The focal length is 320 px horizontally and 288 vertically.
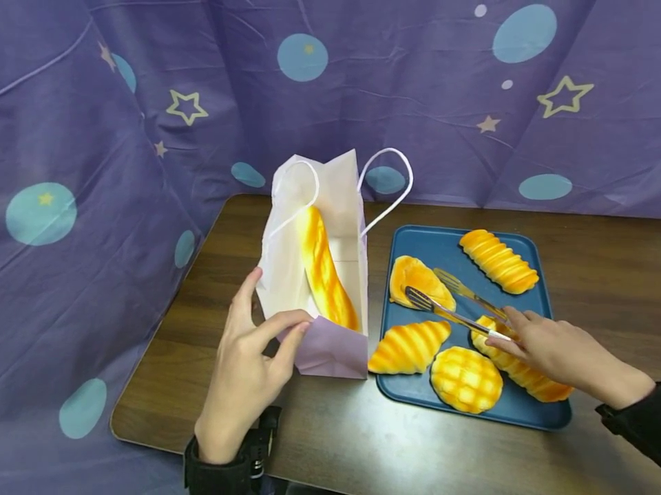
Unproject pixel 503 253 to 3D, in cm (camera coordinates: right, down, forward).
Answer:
(31.6, 1.3, 60.4)

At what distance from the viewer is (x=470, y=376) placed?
47.4 centimetres

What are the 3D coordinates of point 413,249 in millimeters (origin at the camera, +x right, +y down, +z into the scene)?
(166, 5, 660)

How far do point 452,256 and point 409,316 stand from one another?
168mm

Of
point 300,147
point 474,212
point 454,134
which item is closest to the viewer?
point 454,134

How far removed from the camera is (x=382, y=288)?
24.23 inches

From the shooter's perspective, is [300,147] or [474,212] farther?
[474,212]

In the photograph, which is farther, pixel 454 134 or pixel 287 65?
pixel 454 134

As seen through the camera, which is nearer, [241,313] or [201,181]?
[241,313]

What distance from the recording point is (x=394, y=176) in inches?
26.44

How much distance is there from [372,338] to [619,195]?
558 millimetres

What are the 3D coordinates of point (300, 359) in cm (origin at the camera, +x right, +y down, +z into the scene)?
(-4.3, 17.8, 45.8)

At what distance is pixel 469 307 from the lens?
564 mm

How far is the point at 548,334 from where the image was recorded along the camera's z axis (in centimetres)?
41.1

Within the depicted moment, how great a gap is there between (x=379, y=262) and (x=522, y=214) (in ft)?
1.148

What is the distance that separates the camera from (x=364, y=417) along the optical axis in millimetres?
488

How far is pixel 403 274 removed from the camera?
59.9 cm

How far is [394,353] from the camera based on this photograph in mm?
492

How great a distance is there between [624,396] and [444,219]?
45.5 centimetres

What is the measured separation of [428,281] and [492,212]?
0.297m

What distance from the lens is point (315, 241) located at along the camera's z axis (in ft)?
1.954

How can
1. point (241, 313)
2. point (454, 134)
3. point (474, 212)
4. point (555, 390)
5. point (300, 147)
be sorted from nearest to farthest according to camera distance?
point (241, 313)
point (555, 390)
point (454, 134)
point (300, 147)
point (474, 212)

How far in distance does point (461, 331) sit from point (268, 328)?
1.234 feet
